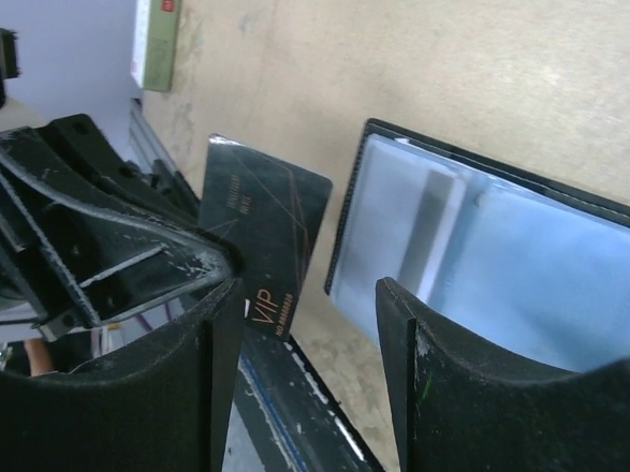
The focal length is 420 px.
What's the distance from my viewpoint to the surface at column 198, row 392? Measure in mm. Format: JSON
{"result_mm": 88}

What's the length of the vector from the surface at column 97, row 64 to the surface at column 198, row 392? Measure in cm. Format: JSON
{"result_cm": 68}

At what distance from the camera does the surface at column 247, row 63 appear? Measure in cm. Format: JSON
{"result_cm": 34}

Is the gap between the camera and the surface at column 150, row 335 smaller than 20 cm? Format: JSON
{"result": true}

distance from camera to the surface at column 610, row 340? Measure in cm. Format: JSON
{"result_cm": 12}

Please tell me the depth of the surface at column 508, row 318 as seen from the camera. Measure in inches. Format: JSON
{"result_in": 6}

